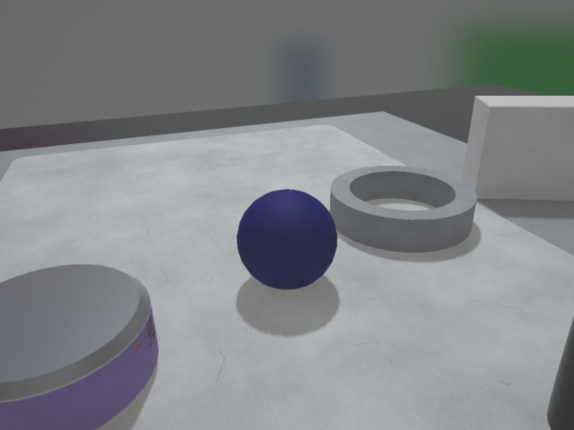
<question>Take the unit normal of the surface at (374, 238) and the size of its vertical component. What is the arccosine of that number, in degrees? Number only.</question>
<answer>90</answer>
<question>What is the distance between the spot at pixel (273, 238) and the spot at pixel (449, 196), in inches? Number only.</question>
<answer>7</answer>
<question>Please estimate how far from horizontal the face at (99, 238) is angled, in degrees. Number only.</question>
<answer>0</answer>
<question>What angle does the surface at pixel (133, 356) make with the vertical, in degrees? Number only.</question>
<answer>0</answer>
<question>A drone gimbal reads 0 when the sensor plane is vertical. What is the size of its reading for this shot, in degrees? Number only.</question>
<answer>25</answer>
